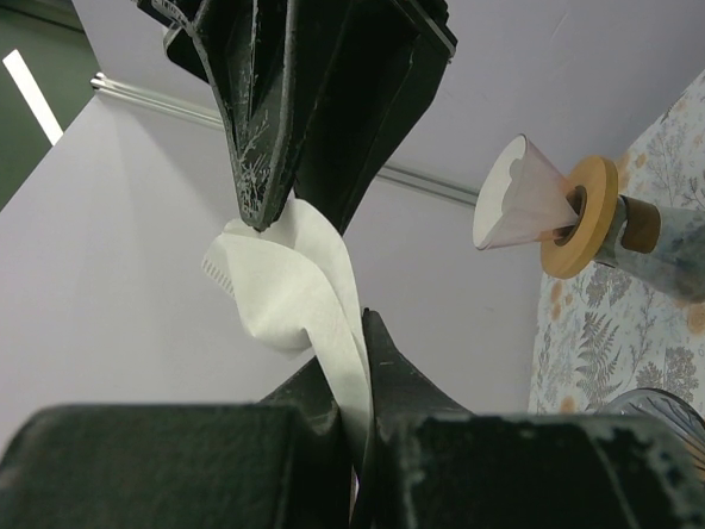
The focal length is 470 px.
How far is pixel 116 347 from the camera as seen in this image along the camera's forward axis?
0.718m

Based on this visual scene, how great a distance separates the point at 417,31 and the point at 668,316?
18.05 inches

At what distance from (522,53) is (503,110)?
102 mm

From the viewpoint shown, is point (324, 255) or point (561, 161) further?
point (561, 161)

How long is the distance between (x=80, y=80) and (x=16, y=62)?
0.258 m

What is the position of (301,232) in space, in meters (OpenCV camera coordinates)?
(-0.014, -0.009, 0.133)

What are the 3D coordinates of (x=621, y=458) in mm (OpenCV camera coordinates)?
(18, 13, 31)

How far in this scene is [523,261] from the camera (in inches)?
34.39

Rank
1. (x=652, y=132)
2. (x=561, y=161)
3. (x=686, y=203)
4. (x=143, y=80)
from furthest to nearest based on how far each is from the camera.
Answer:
1. (x=143, y=80)
2. (x=561, y=161)
3. (x=652, y=132)
4. (x=686, y=203)

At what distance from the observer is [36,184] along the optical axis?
83.1 cm

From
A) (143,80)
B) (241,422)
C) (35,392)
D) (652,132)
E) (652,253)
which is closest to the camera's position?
(241,422)

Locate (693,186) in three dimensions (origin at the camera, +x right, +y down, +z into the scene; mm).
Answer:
(370, -85, 488)

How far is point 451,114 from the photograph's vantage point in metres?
0.772

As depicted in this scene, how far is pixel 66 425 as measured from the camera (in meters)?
0.033

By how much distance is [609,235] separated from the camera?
40.5cm

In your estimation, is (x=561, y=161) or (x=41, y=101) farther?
(x=41, y=101)

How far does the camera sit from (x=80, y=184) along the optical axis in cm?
84.1

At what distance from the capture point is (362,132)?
0.511 ft

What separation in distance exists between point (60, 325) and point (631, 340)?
79.3 centimetres

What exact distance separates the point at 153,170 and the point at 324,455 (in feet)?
3.019

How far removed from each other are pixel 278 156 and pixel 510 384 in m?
0.725

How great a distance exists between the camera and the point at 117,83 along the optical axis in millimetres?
924
